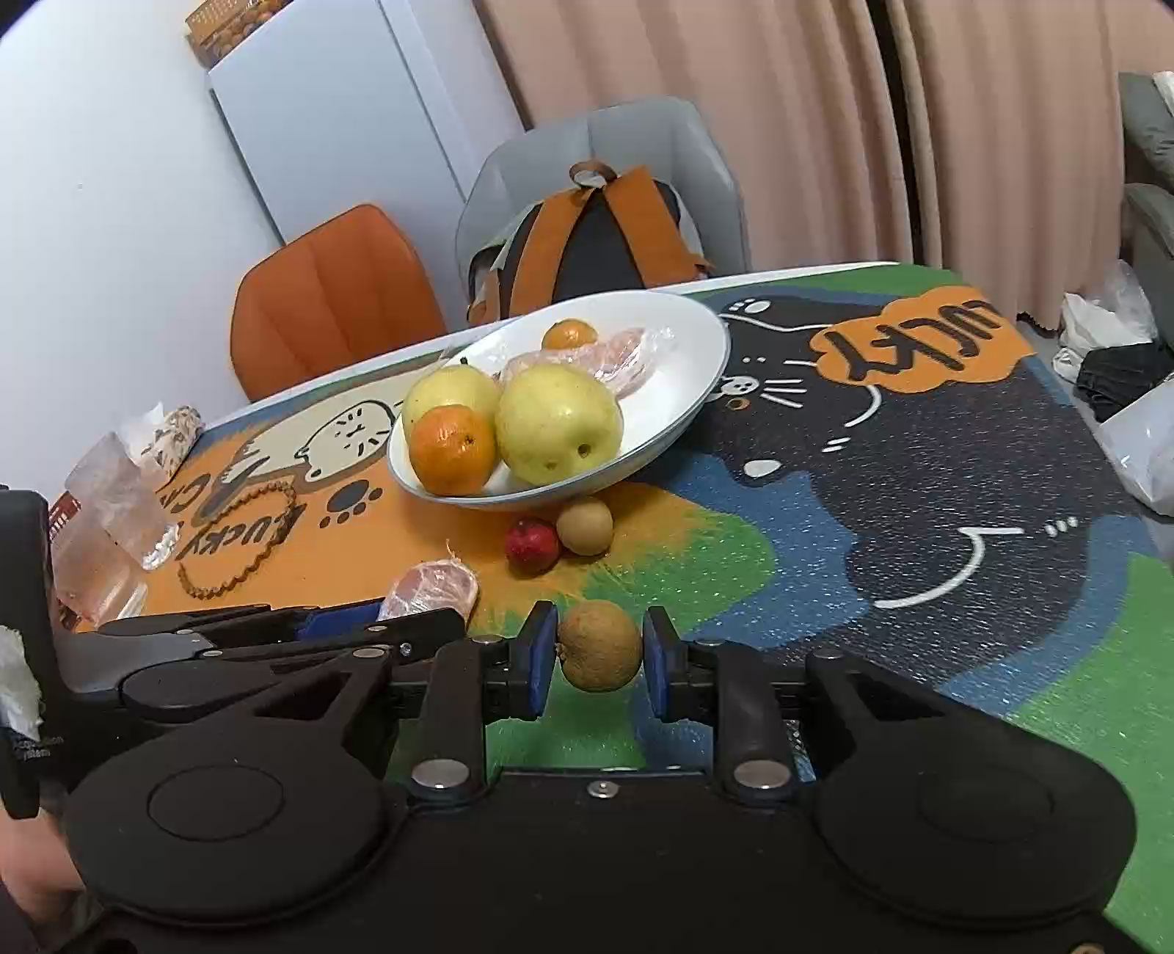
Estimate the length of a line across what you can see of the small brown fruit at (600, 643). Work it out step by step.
Actual span ≈ 2.4 cm
Endpoints: (600, 599), (600, 693)
Span in pixels = 693 - 599 = 94 px
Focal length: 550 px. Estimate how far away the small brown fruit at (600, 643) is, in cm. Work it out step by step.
Depth = focal length · actual span / span in pixels = 550 · 2.4 / 94 = 14.0 cm
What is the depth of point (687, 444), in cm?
28.4
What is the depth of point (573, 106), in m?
1.191
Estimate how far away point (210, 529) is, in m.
0.402
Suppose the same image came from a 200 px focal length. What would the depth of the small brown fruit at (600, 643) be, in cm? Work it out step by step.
Depth = focal length · actual span / span in pixels = 200 · 2.4 / 94 = 5.1 cm
